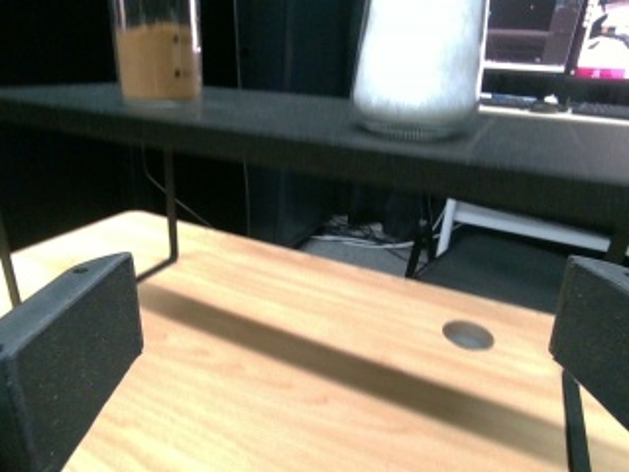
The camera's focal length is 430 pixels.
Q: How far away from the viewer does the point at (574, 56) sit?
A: 162.0 cm
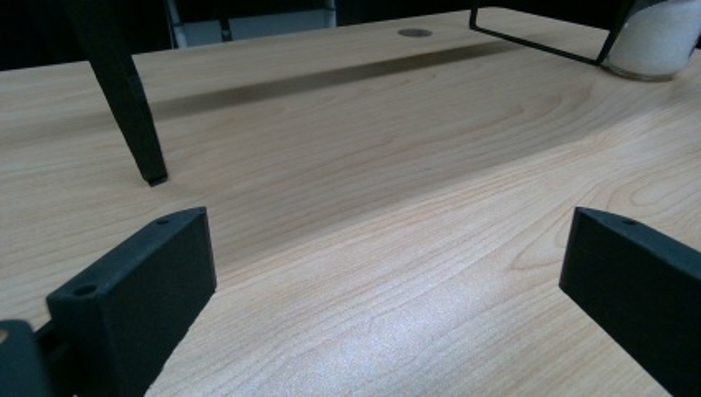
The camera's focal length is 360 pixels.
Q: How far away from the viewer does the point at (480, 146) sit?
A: 31.4 cm
